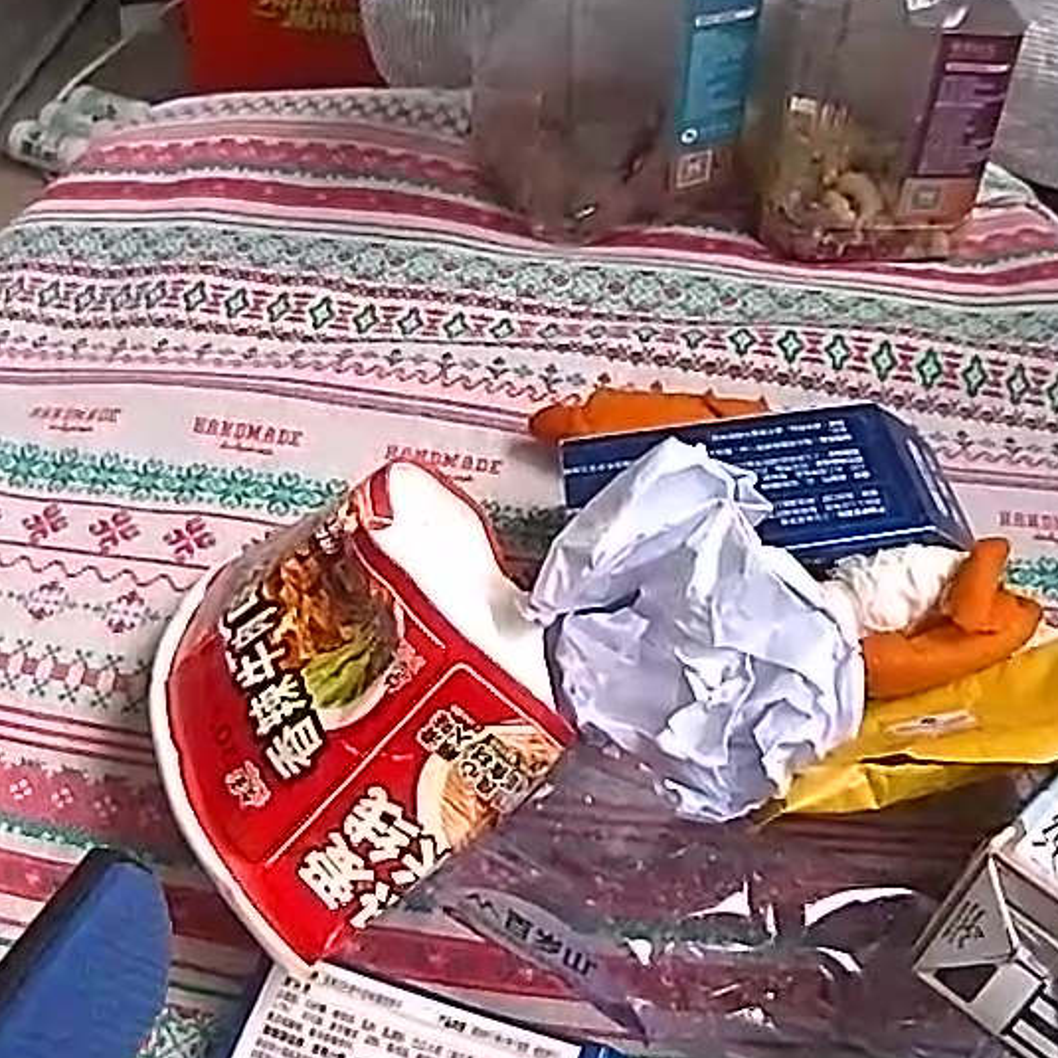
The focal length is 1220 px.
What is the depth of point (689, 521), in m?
0.289
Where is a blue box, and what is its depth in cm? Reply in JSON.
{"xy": [849, 475], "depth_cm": 36.8}
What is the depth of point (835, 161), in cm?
46.8
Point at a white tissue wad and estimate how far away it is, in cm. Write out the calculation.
Location: (695, 645)
Endpoints: (598, 498), (784, 789)
Span in the image = sqrt((784 - 598)^2 + (789 - 498)^2) = 345 px
True span: about 8.1 cm
Depth = focal length * true span / span in the image = 1220 * 8.1 / 345 = 28.6 cm
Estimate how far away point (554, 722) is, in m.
0.271
